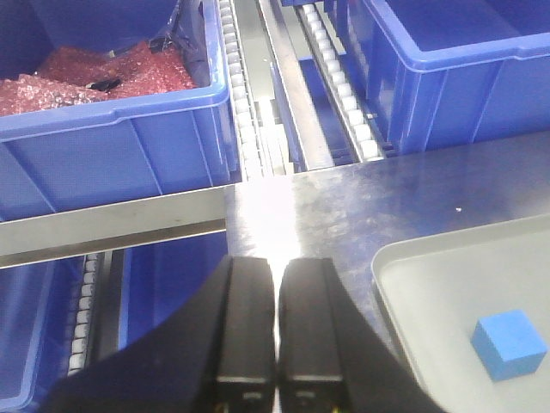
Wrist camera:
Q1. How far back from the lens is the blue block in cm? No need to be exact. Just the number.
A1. 31

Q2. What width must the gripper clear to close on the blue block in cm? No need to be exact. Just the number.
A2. 5

